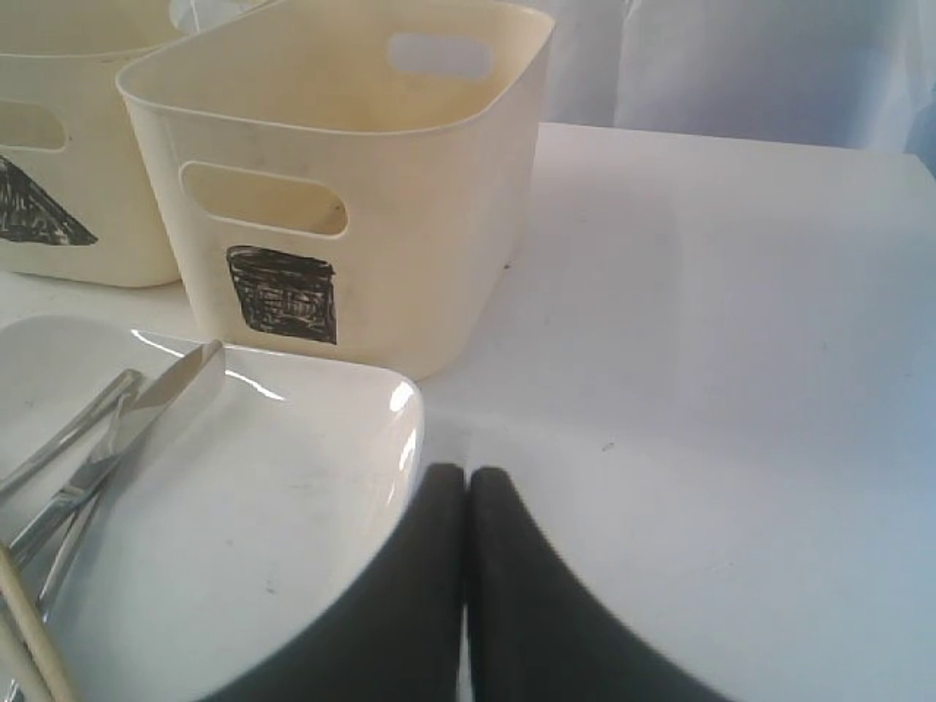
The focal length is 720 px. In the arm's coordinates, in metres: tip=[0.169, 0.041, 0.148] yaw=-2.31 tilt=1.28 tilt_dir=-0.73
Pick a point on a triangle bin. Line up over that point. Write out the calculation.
Triangle bin: at (89, 161)
Spot straight below the gripper: below the image
Error right in the image ≈ -0.197 m
Error up in the image ≈ 0.278 m
Image right, in the arm's axes = (cos(yaw), sin(yaw)) = (cos(-2.31), sin(-2.31)) = (-0.674, -0.739)
Image up, in the arm's axes = (-sin(yaw), cos(yaw)) = (0.739, -0.674)
Move = error right × image right + error up × image up = -0.197 × (-0.674, -0.739) + 0.278 × (0.739, -0.674) = (0.338, -0.042) m
New position = tip + move = (0.169, 0.041) + (0.338, -0.042) = (0.507, -0.001) m
Distance to move = √(0.338² + (-0.042)²) = 0.341 m
Lined up before the move (within 0.02 m)? 0.341 ≥ 0.02, so no
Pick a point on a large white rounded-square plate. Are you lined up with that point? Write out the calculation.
Large white rounded-square plate: at (265, 497)
Spot straight below the gripper: below the image
Error right in the image ≈ -0.091 m
Error up in the image ≈ 0.131 m
Image right, in the arm's axes = (cos(yaw), sin(yaw)) = (cos(-2.31), sin(-2.31)) = (-0.674, -0.739)
Image up, in the arm's axes = (-sin(yaw), cos(yaw)) = (0.739, -0.674)
Move = error right × image right + error up × image up = -0.091 × (-0.674, -0.739) + 0.131 × (0.739, -0.674) = (0.158, -0.021) m
New position = tip + move = (0.169, 0.041) + (0.158, -0.021) = (0.327, 0.020) m
Distance to move = √(0.158² + (-0.021)²) = 0.159 m
Lined up (within 0.02 m)? 0.159 ≥ 0.02, so no
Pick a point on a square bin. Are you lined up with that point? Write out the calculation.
Square bin: at (395, 220)
Spot straight below the gripper: below the image
Error right in the image ≈ -0.030 m
Error up in the image ≈ 0.201 m
Image right, in the arm's axes = (cos(yaw), sin(yaw)) = (cos(-2.31), sin(-2.31)) = (-0.674, -0.739)
Image up, in the arm's axes = (-sin(yaw), cos(yaw)) = (0.739, -0.674)
Move = error right × image right + error up × image up = -0.030 × (-0.674, -0.739) + 0.201 × (0.739, -0.674) = (0.169, -0.113) m
New position = tip + move = (0.169, 0.041) + (0.169, -0.113) = (0.338, -0.072) m
Distance to move = √(0.169² + (-0.113)²) = 0.203 m
Lined up (within 0.02 m)? 0.203 ≥ 0.02, so no
